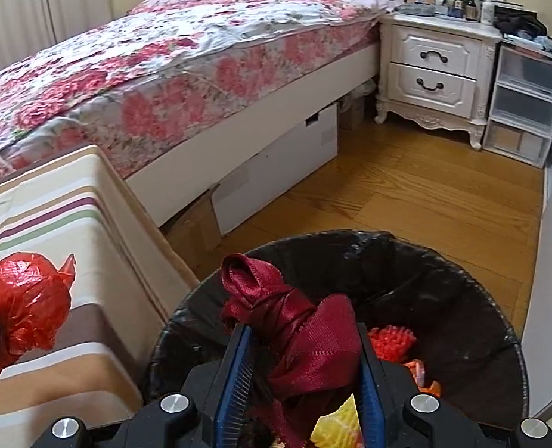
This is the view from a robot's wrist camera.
between pixel 114,370 and pixel 400,27 which is further from camera
Reply in plain English.

Pixel 400,27, I'd say.

Which is farther from the spot the photo was taken from, pixel 334,143 or pixel 520,219? Reply in plain English.

Pixel 334,143, I'd say.

In the actual world, pixel 23,65 is how far from pixel 114,370? A rough figure will do. Reply in plain English.

1.7 m or so.

